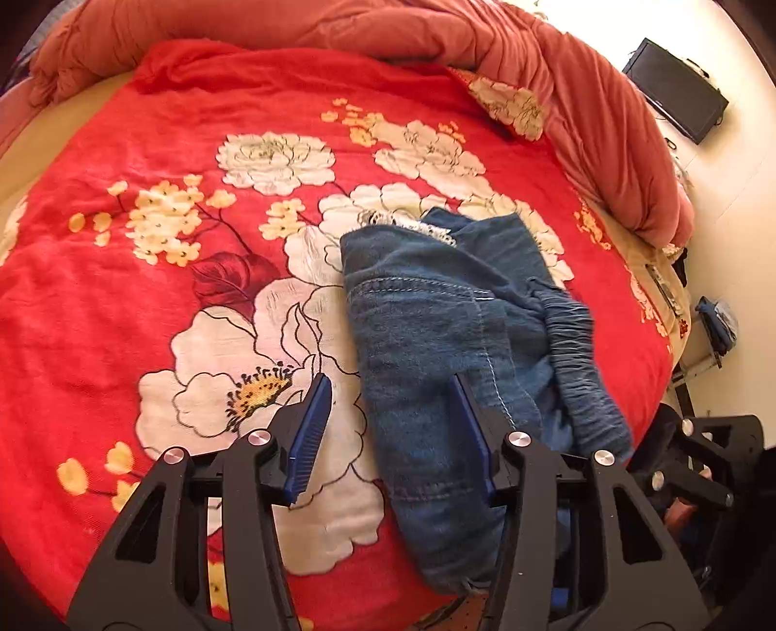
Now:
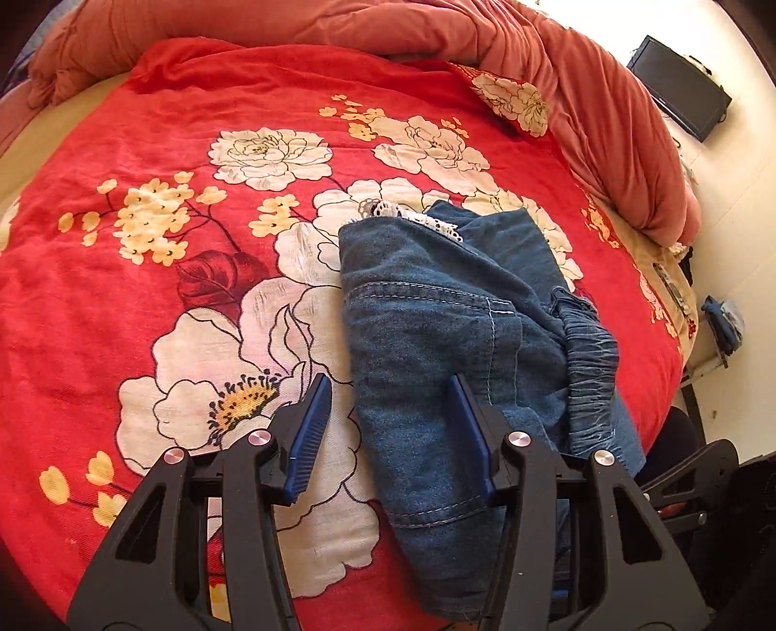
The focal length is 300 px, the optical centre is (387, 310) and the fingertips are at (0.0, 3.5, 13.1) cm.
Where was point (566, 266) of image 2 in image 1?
[557, 268]
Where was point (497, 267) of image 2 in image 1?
[488, 267]
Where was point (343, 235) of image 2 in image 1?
[344, 242]
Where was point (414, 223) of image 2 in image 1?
[408, 229]
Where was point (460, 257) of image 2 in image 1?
[451, 257]
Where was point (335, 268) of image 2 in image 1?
[340, 269]
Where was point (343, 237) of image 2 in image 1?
[344, 243]
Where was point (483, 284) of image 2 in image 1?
[469, 278]
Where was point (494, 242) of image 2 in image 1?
[487, 246]
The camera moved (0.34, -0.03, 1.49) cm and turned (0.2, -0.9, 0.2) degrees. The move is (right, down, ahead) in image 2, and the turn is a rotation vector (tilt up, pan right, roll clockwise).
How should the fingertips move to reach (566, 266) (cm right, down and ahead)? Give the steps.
In image 1: (557, 268)
Lens distortion: too large to triangulate
Depth by eye ≈ 26.5 cm
Right of the camera ≈ 18.4 cm
Down from the camera ≈ -4.5 cm
Offset = (right, down, depth) - fingertips = (18.4, -4.5, 26.5) - (0.0, 3.5, 13.1) = (18.4, -8.0, 13.4) cm
Between the fingers? no
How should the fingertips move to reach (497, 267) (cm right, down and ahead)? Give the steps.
In image 1: (488, 267)
Lens distortion: small
With the camera's turn undone = (488, 267) rotated by (-0.2, 0.9, -0.2) degrees = (493, 267)
Disparity in x = 493 - 497 = -4 px, too small to triangulate
Depth by eye ≈ 14.6 cm
Right of the camera ≈ 5.7 cm
Down from the camera ≈ -2.2 cm
Offset = (right, down, depth) - fingertips = (5.7, -2.2, 14.6) - (0.0, 3.5, 13.1) = (5.7, -5.7, 1.5) cm
Between the fingers? no
